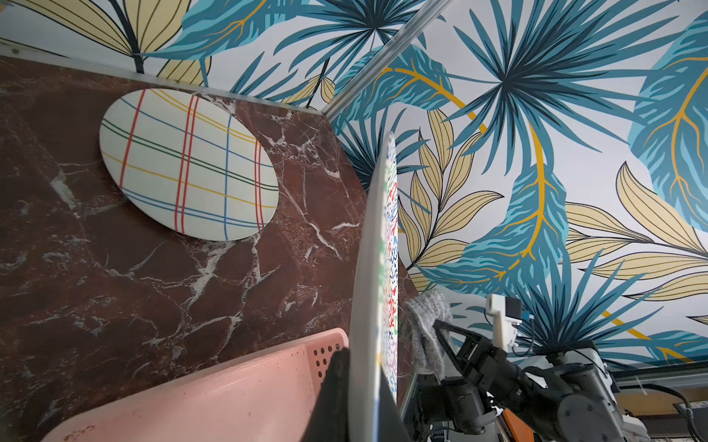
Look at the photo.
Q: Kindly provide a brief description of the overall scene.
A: A dark reddish-brown, marble-patterned surface holds a pale round item with coloured lines and part of a pink container, while a thin object is seen edge-on in the foreground. Behind the surface is a wall covered in a bold pattern of blue and cream leaves, and black robotic equipment with cables is visible at the lower right.
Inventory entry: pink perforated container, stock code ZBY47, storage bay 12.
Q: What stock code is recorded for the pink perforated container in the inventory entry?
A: Stock code ZBY47.
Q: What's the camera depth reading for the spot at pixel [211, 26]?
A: 16.0 in
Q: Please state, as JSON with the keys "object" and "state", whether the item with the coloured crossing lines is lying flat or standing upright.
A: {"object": "item with coloured crossing lines", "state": "lying flat"}
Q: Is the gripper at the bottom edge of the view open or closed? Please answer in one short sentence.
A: The gripper appears to be closed on a thin, pale object seen edge-on.
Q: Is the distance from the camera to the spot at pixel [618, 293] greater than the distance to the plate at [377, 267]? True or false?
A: true
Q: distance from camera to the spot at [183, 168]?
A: 14.7 in
